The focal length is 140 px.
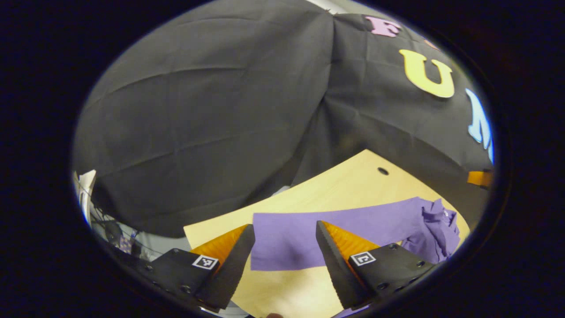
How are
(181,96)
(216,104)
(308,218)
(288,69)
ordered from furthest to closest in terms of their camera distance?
(288,69), (216,104), (181,96), (308,218)

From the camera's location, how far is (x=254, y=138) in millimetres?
785

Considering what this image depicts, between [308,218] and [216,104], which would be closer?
[308,218]

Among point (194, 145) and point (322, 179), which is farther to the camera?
point (194, 145)

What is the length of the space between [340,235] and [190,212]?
956 millimetres

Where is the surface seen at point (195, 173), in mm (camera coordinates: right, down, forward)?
(-459, 69, 655)

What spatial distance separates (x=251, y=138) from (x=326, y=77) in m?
0.779

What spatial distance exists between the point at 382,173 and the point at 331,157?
1.809ft

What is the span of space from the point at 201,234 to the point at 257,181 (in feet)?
2.584

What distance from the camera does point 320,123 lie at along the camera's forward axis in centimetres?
101.9

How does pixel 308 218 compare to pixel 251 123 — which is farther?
pixel 251 123

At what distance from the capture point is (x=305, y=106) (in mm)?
892

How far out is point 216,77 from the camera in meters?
0.467

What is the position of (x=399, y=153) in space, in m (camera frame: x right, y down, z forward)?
(0.632, -0.052, 0.560)

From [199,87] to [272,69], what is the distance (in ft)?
1.283

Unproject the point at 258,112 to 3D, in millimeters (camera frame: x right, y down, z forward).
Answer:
(-126, -304, 707)

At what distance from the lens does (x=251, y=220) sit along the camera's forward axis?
0.265 m

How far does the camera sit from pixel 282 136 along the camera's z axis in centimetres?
91.4

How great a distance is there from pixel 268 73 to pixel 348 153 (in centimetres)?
74.9

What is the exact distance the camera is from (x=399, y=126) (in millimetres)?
532

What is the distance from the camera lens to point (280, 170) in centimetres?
109.5

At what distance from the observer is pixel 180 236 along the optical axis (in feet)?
2.470

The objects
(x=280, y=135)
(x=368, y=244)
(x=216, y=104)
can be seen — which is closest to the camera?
(x=368, y=244)
